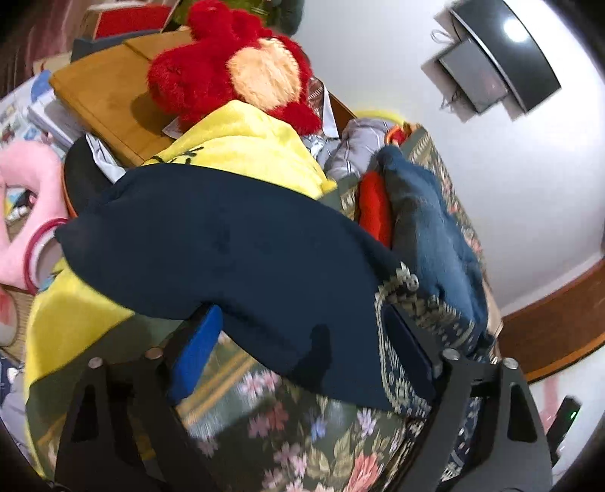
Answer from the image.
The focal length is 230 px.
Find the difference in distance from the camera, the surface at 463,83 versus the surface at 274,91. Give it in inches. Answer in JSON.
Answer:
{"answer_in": 20.9}
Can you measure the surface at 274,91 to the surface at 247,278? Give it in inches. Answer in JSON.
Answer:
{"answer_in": 10.0}
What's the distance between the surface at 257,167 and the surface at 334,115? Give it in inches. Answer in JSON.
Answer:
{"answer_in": 28.0}
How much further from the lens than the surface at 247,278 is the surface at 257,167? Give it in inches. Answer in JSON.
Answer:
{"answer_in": 2.3}
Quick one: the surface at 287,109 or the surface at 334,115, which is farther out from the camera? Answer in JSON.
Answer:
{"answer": "surface at 334,115"}
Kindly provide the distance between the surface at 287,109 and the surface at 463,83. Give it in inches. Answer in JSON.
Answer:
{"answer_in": 47.2}
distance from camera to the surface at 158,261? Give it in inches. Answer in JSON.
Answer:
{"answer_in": 3.8}
